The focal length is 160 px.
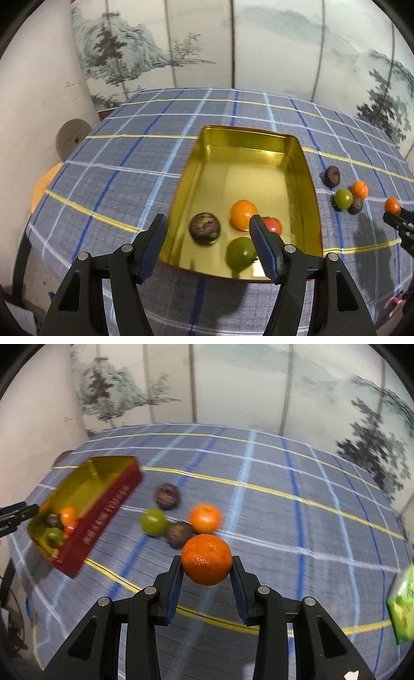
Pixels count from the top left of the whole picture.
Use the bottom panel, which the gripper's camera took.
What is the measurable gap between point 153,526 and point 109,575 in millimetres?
89

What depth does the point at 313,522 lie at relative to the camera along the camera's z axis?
217mm

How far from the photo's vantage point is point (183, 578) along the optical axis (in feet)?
0.558

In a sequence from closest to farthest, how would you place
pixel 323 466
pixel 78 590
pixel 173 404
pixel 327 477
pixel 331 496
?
pixel 78 590 < pixel 331 496 < pixel 327 477 < pixel 323 466 < pixel 173 404

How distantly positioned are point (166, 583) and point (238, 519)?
0.531 ft

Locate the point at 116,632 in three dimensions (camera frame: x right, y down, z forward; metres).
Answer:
(-0.045, 0.057, 0.055)

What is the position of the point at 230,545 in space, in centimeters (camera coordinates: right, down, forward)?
(3.2, 3.3, 19.7)

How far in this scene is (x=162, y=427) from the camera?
20.25 inches

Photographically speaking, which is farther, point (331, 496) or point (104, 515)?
point (331, 496)

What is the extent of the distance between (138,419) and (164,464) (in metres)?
1.134

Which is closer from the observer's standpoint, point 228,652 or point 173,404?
point 228,652

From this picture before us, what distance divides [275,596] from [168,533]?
0.146m

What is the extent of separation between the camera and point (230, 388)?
601 millimetres

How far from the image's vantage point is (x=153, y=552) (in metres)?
0.192

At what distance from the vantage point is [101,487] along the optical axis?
0.286 m

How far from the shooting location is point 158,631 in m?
0.130

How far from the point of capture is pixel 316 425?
54.9 centimetres
